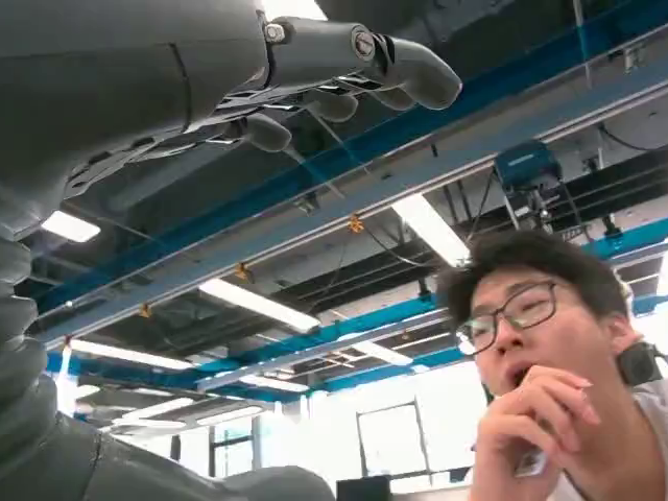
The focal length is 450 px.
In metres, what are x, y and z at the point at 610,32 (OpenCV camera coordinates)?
(1.328, -1.049, 2.099)

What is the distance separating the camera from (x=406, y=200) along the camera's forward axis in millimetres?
2696

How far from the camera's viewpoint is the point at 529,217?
2075 mm

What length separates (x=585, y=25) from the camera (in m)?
2.179

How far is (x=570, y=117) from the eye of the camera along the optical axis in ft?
7.202

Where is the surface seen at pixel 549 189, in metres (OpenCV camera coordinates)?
(1.024, -0.291, 2.092)

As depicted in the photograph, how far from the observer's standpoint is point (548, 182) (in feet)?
6.775

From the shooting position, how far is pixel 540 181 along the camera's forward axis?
2.062 meters

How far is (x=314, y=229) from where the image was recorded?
2.830m

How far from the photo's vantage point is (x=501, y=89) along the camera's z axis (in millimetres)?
2177
